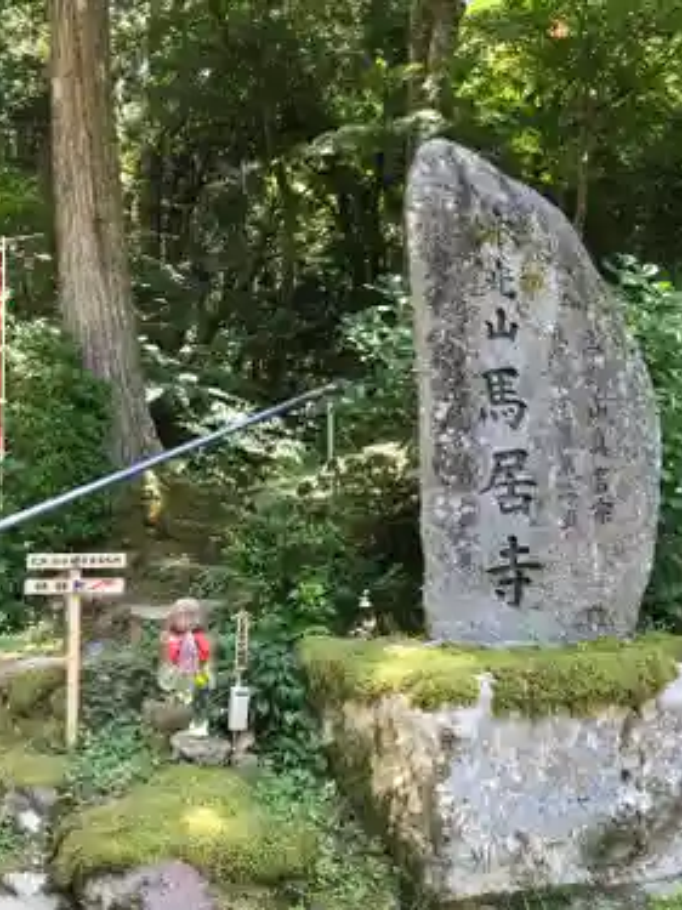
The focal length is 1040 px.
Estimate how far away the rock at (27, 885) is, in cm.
421.5
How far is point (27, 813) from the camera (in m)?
4.562
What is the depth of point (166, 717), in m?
5.191
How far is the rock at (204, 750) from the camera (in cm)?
492.6
